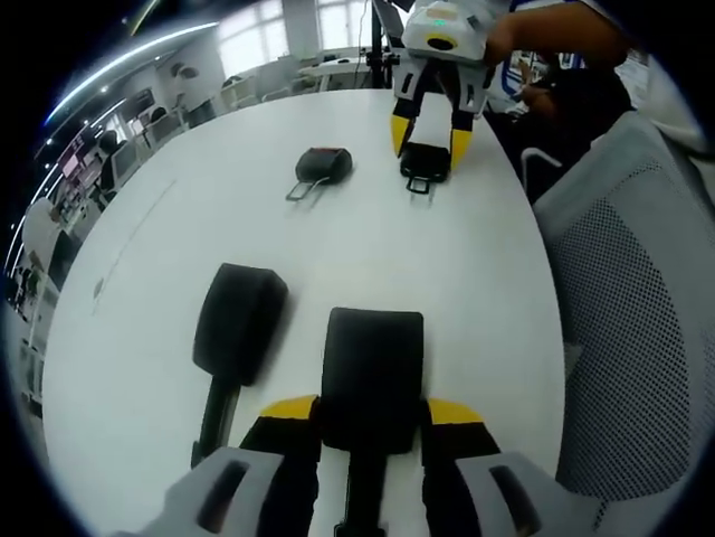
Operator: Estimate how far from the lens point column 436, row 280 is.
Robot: 0.166 m.
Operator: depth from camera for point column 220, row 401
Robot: 0.119 m.
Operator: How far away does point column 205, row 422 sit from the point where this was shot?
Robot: 0.110 m.
